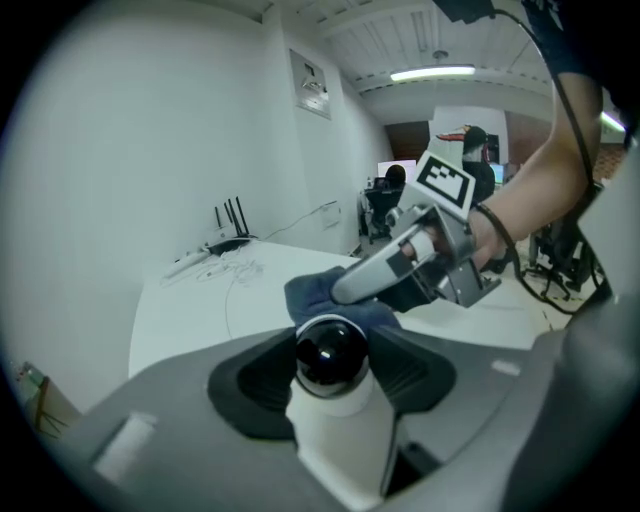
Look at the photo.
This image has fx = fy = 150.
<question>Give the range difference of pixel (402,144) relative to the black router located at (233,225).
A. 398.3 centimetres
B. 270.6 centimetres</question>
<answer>B. 270.6 centimetres</answer>
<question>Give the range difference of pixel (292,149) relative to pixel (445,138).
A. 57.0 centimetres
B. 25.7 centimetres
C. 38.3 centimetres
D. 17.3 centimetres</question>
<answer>C. 38.3 centimetres</answer>
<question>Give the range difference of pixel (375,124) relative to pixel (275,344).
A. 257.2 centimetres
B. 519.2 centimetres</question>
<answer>A. 257.2 centimetres</answer>
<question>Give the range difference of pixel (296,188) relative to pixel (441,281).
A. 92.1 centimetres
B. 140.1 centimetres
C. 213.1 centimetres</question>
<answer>A. 92.1 centimetres</answer>
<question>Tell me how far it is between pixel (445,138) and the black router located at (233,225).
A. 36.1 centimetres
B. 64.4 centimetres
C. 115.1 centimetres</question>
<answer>C. 115.1 centimetres</answer>
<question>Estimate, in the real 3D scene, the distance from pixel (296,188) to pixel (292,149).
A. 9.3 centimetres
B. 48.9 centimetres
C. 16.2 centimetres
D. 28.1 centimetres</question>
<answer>D. 28.1 centimetres</answer>
